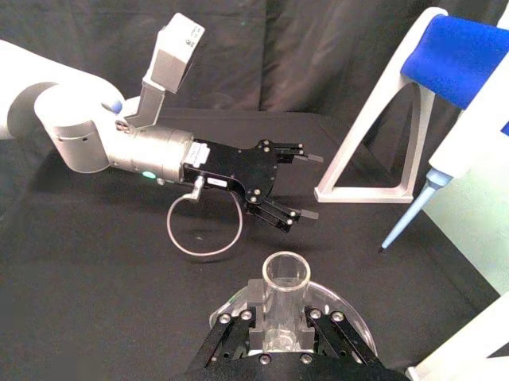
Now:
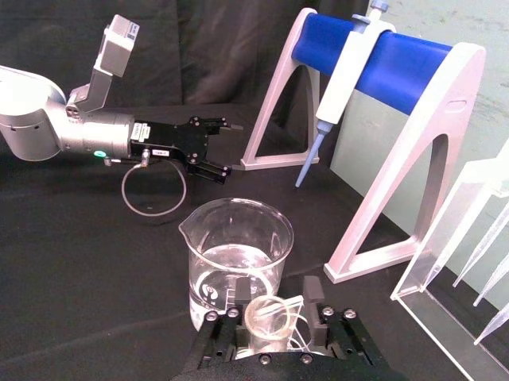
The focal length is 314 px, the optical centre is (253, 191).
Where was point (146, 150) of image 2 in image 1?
[201, 177]
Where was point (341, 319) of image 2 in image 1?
on the gripper
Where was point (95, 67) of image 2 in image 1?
[145, 79]
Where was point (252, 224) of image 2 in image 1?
hidden
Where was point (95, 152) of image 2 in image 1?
[143, 173]
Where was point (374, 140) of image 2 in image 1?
[488, 176]
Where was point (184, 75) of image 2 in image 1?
[265, 78]
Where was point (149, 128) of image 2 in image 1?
[208, 150]
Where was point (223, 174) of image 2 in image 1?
[289, 221]
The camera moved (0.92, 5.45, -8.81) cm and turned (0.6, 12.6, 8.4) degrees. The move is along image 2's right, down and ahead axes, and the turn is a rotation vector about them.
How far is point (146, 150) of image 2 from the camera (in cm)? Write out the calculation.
Match in image 1: (201, 177)
Lens distortion: small
Corrected for the turn = (201, 177) rotated by (-0.6, -12.6, -8.4) degrees = (125, 193)
Shift in y = 193 - 150 = 43 px
Pixels from centre = 193 - 191 = 2 px
Depth = (focal length * move down - pixels from centre * move ahead) / shift = (314 * 5.45 - 2 * (-8.81)) / 43 = (1711.3 - (-17.62)) / 43 = 1728.92 / 43 = 40.2 cm
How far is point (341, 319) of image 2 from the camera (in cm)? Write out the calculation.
Match in image 1: it moves with the camera, so can't triangulate
Depth by eye: about 14.0 cm
